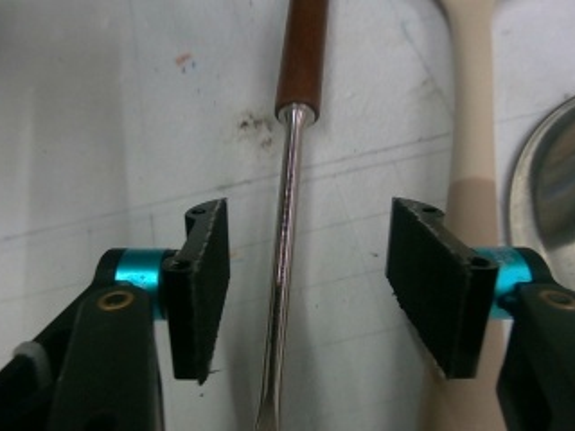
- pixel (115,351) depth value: 55 millimeters.
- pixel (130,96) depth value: 172 millimeters.
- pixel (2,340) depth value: 129 millimeters.
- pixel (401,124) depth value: 160 millimeters.
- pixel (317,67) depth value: 151 millimeters.
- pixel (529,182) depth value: 145 millimeters.
